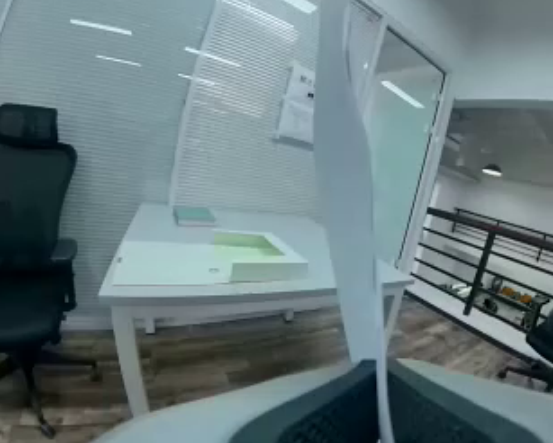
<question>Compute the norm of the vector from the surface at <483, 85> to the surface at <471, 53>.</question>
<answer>49.9 centimetres</answer>
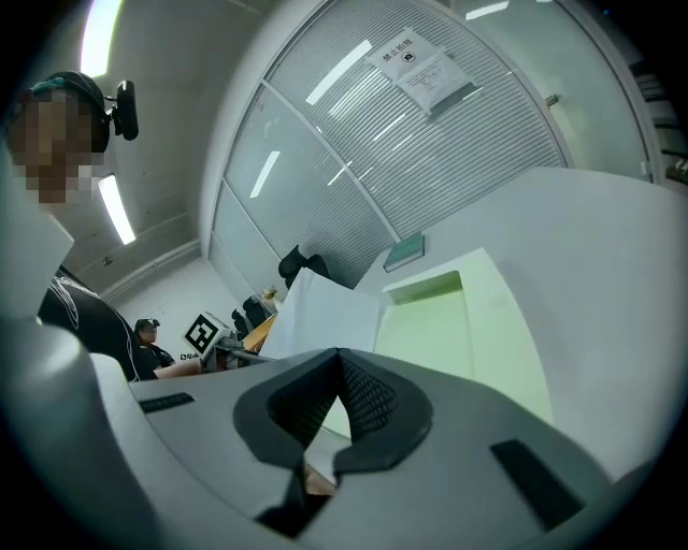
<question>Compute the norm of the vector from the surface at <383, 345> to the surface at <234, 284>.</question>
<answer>320.3 centimetres</answer>
